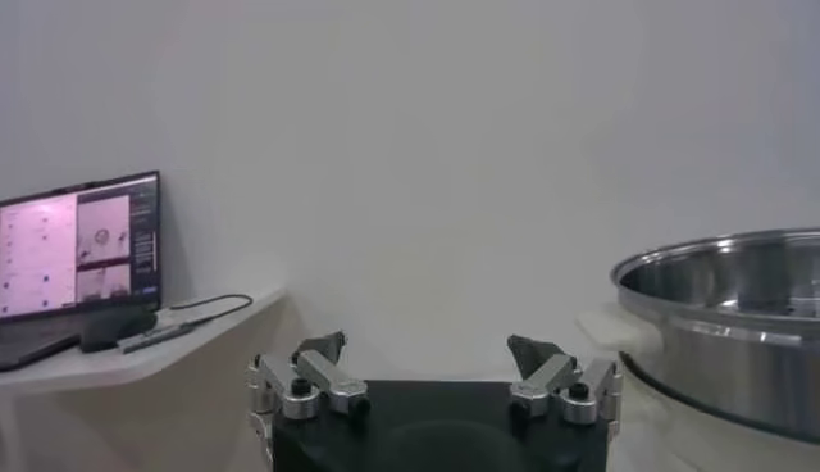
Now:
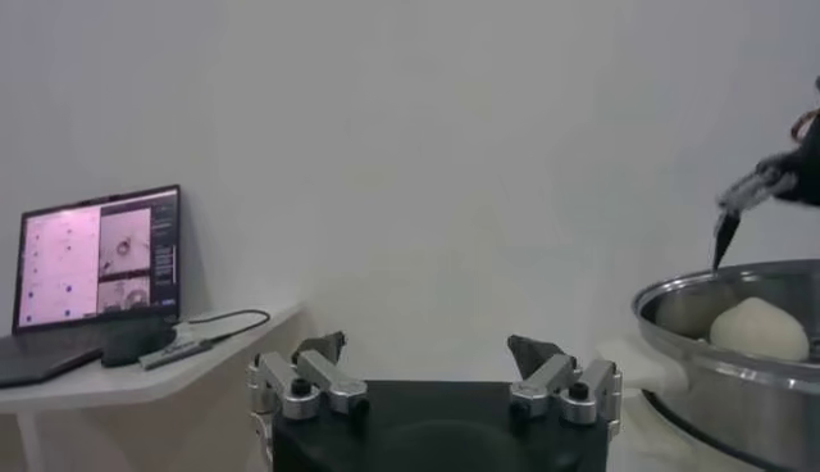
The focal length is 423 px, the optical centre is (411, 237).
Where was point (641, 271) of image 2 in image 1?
[623, 248]
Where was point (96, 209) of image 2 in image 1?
[73, 197]
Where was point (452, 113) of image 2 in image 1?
[435, 93]
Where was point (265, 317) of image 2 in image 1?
[248, 301]
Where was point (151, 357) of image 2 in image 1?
[130, 340]
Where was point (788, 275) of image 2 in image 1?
[763, 244]
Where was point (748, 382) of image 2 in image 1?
[722, 339]
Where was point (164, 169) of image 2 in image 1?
[143, 155]
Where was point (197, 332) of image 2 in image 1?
[179, 317]
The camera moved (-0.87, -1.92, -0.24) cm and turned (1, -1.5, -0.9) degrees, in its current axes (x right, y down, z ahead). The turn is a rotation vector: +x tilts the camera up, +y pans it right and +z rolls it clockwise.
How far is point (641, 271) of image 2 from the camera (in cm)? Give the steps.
In image 1: (623, 248)
Lens distortion: small
With the camera's turn undone = (623, 248) rotated by (-1, 1.5, 0.9) degrees = (637, 259)
Shift in y = 259 − 271 = -12 px
Pixels from centre = 259 − 237 = 22 px
Depth = (focal length × move down − pixels from centre × move ahead) / shift = (423 × (-1.92) − 22 × (-0.24)) / (-12) = (-812.16 − (-5.28)) / (-12) = -806.88 / (-12) = 67.2 cm
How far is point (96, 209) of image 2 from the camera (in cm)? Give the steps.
In image 1: (73, 197)
Lens distortion: small
With the camera's turn undone = (73, 197) rotated by (-1, 1.5, 0.9) degrees = (92, 200)
Shift in y = 200 − 209 = -9 px, too small to triangulate
Estimated depth ≈ 84.0 cm
